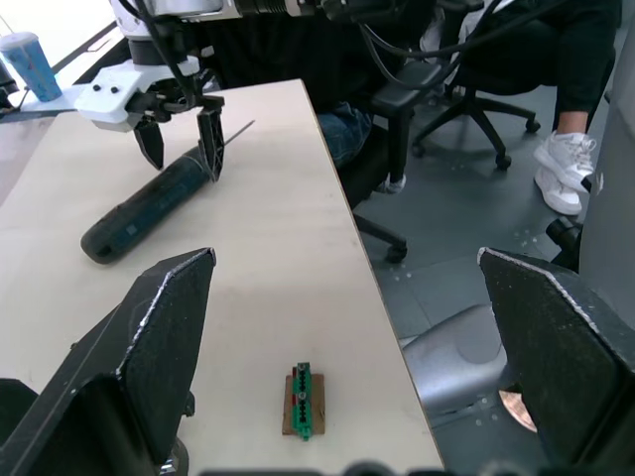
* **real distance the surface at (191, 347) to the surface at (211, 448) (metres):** 0.207
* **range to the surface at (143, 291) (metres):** 0.072
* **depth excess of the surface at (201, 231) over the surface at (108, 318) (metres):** 0.335
